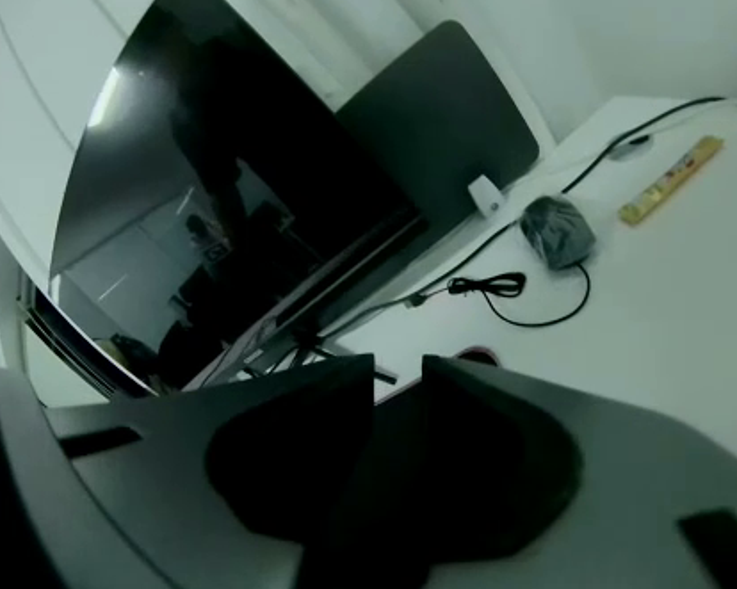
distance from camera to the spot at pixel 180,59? The camera sees the spot at pixel 180,59 at a depth of 16.6 cm.
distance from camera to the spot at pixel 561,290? The camera sees the spot at pixel 561,290 at a depth of 22.3 cm.
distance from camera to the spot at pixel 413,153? The camera sees the spot at pixel 413,153 at a depth of 31.9 cm.
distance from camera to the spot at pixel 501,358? The camera sees the spot at pixel 501,358 at a depth of 23.9 cm.
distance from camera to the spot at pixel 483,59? The camera sees the spot at pixel 483,59 at a depth of 23.9 cm.
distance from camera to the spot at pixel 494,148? The camera sees the spot at pixel 494,148 at a depth of 31.2 cm.
